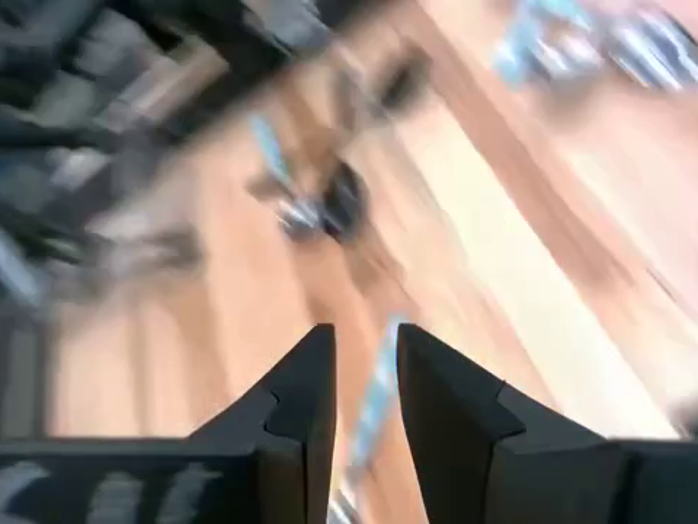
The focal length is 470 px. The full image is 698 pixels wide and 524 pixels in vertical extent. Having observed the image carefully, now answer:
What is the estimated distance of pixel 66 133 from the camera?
0.501 meters

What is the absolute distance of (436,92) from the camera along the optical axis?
41.1 centimetres

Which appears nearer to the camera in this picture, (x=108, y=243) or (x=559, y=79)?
(x=559, y=79)

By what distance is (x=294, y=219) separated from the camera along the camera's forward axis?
1.393ft

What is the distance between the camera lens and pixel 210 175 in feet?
1.680

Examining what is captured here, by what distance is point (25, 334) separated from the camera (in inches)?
21.39

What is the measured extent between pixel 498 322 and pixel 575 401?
63mm

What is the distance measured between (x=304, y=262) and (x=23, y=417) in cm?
36.6

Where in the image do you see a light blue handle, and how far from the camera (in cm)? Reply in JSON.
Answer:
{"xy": [364, 415], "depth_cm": 32.4}

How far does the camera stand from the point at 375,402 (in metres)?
0.324

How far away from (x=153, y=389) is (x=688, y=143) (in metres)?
0.452

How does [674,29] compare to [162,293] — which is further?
[162,293]

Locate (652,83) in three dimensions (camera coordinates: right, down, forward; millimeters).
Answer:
(204, -120, 327)

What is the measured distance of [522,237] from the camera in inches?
12.78

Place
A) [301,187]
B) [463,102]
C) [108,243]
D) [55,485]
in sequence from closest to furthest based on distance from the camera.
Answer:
[55,485], [463,102], [301,187], [108,243]

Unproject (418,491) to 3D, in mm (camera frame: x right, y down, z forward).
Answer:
(42, 141, 289)

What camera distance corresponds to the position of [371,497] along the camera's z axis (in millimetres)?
299

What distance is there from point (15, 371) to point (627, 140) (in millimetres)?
646
